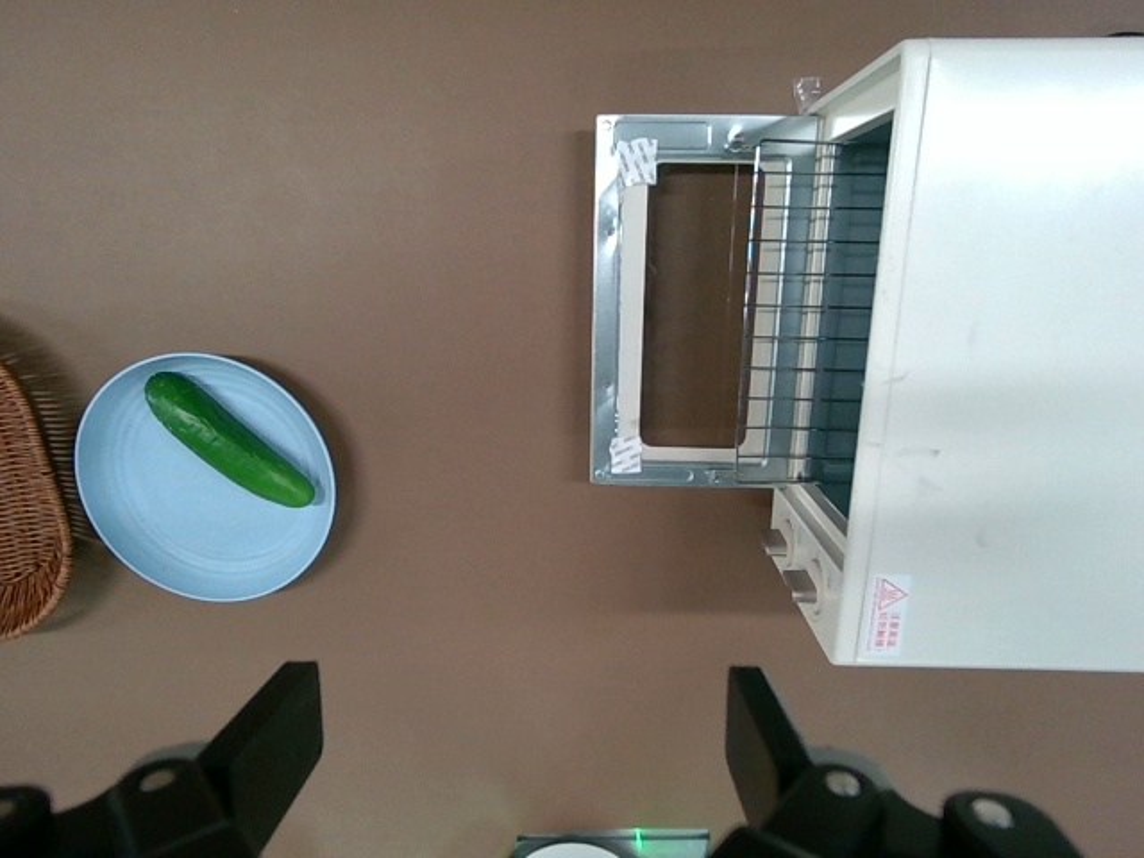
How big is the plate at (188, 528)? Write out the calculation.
Real size ~ 22.5 cm
Opposite edges: (109, 380), (301, 572)
Apparent size = sqrt((301 - 109)**2 + (572 - 380)**2) = 272 px
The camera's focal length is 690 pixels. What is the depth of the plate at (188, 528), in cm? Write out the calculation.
Depth = focal length * real size / apparent size = 690 * 22.5 / 272 = 57.1 cm
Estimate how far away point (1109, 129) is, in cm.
34.5
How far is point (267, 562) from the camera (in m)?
0.621
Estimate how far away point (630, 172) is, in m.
0.516
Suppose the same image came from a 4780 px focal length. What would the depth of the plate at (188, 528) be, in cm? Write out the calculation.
Depth = focal length * real size / apparent size = 4780 * 22.5 / 272 = 395.4 cm
